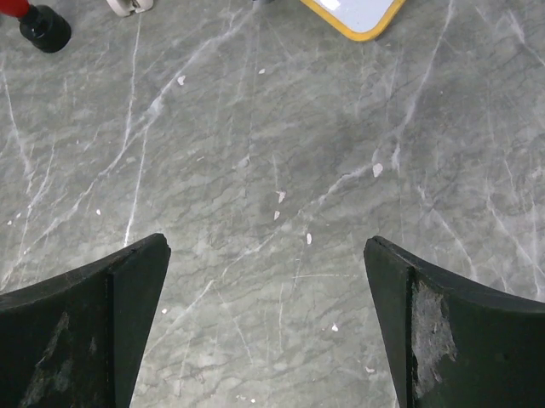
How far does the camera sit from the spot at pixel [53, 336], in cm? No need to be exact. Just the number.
7
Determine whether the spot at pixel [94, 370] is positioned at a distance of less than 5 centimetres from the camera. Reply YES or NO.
NO
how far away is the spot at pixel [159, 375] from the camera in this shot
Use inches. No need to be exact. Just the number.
10
